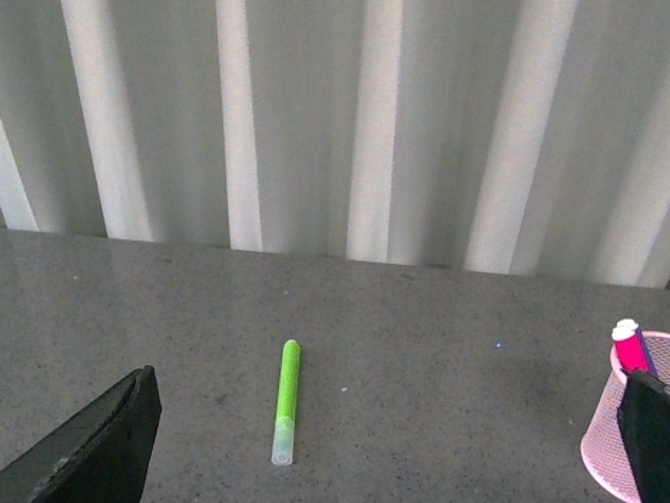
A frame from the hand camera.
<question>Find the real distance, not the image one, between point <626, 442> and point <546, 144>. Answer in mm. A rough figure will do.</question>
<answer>549 mm</answer>
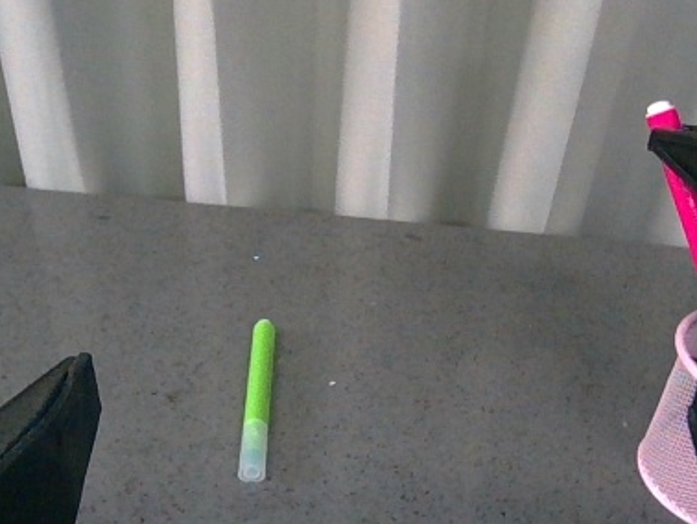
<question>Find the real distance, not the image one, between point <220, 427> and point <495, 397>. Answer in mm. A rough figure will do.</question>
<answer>184 mm</answer>
